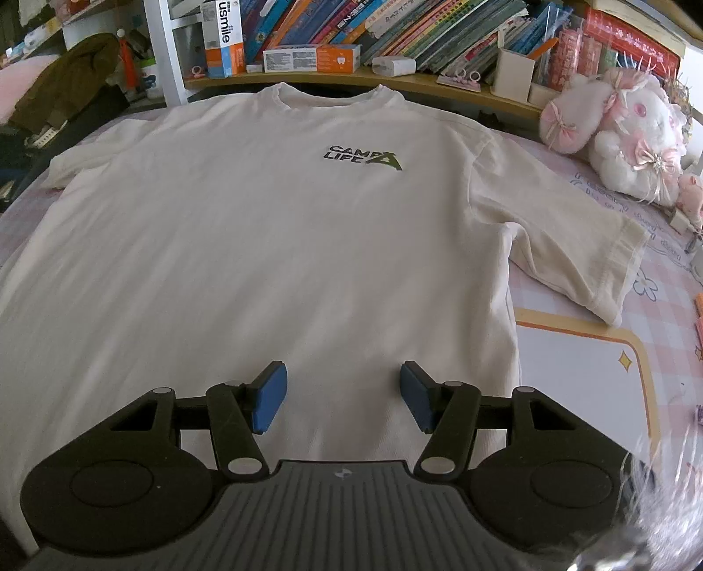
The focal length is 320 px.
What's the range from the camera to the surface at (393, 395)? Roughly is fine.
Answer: 0.15 m
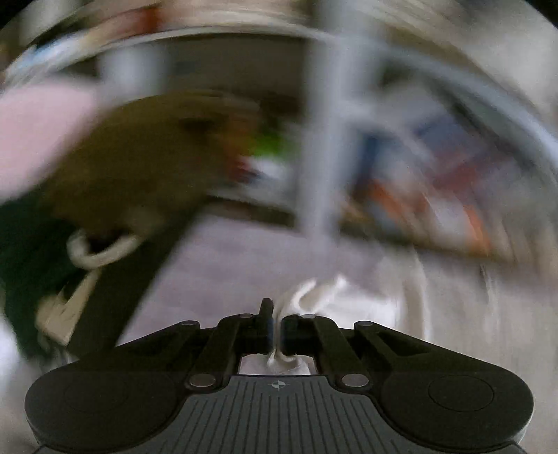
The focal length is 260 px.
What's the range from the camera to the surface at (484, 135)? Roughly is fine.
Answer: 0.32 m
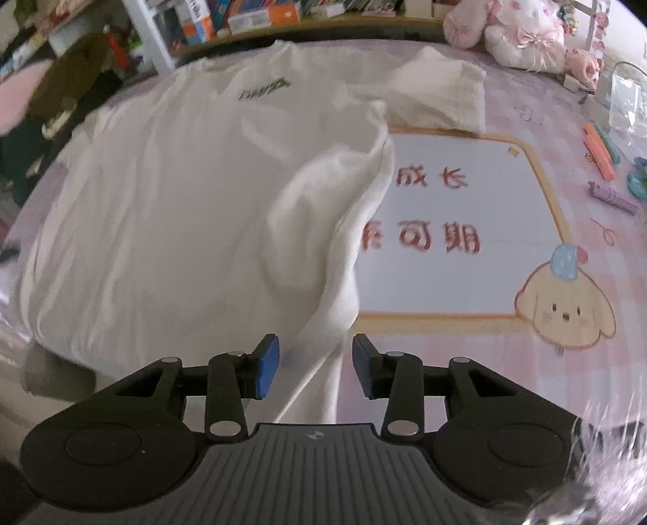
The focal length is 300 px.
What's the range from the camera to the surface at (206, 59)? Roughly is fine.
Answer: 0.47 m
